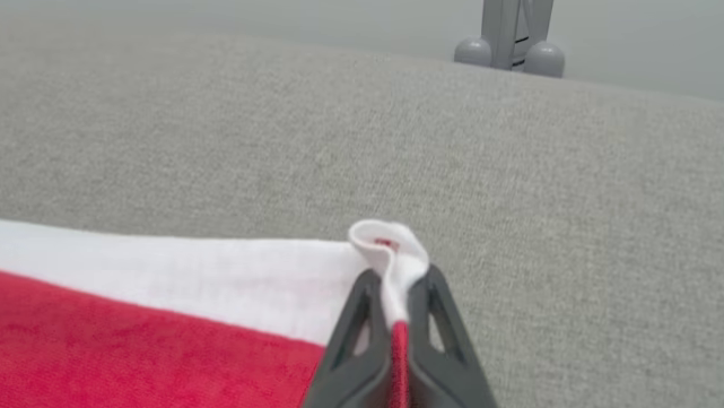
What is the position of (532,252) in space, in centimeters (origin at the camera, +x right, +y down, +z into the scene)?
(5.8, 1.7, 18.7)

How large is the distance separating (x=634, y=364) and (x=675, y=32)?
47.1 cm

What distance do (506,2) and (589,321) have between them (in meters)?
0.458

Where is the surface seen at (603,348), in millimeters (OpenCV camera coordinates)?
(70, 42, 157)

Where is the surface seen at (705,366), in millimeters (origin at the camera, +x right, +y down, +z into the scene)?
(97, 46, 151)

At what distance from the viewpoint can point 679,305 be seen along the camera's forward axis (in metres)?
0.167

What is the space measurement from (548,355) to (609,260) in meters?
0.047

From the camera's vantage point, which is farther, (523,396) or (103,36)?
(103,36)

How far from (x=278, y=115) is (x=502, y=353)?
0.507 ft

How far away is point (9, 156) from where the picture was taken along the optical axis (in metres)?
0.242

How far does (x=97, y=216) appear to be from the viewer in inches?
8.24

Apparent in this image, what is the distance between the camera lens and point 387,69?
11.90 inches

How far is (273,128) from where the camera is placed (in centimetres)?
25.2

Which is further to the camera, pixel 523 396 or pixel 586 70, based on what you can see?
pixel 586 70

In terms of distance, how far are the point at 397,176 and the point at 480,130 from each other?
54 millimetres

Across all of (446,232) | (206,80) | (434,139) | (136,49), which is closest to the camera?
(446,232)

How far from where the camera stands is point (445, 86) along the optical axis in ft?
0.943

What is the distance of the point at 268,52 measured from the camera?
326 millimetres

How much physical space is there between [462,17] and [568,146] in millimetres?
372

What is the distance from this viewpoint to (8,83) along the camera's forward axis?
0.299 meters

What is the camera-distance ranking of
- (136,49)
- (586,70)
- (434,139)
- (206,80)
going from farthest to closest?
(586,70) > (136,49) > (206,80) > (434,139)

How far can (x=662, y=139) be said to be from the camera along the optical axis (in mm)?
244

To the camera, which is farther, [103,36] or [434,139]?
[103,36]
